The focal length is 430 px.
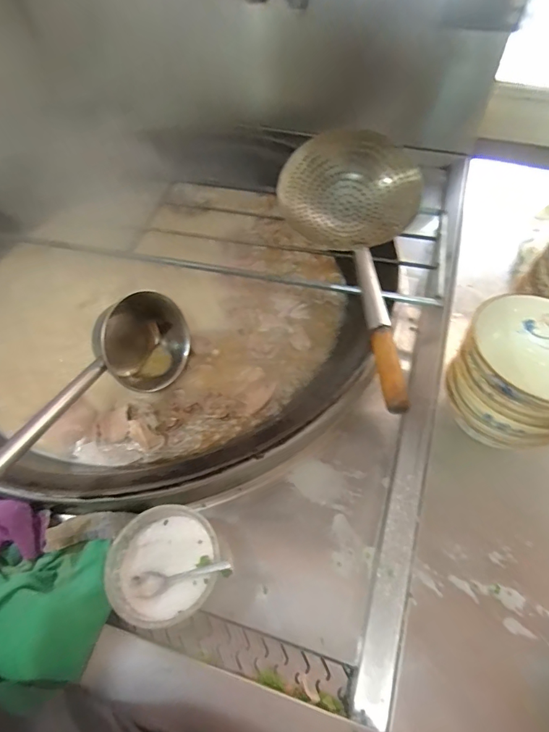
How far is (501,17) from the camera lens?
0.640m

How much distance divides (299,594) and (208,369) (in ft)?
1.356

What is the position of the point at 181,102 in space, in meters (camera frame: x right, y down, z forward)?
(-0.156, -0.442, 0.729)

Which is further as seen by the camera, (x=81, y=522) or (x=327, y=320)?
(x=327, y=320)

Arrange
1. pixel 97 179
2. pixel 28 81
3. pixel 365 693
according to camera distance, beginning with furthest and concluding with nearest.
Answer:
pixel 97 179, pixel 28 81, pixel 365 693

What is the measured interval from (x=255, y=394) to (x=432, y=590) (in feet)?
1.319

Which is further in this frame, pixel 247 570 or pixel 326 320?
pixel 326 320

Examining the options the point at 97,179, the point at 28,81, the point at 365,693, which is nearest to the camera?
the point at 365,693

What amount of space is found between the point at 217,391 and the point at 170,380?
0.272ft

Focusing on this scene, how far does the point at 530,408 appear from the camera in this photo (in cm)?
47.3

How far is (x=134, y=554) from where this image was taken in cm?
54.6

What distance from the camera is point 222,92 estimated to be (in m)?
0.752

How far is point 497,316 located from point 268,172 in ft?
2.074

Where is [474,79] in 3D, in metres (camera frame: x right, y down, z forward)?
(0.357, -0.510, 0.762)

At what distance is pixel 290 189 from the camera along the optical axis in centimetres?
74.2

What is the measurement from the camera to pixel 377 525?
1.953 ft

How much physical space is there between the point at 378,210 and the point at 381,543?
54.9 centimetres

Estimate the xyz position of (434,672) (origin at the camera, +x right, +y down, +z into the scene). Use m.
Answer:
(0.186, 0.357, 0.485)

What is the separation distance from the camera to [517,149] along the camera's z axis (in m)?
0.886

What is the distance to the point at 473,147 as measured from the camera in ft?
2.877

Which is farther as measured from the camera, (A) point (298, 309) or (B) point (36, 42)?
(A) point (298, 309)

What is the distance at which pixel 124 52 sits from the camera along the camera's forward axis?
568mm

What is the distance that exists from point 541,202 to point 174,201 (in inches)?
26.58
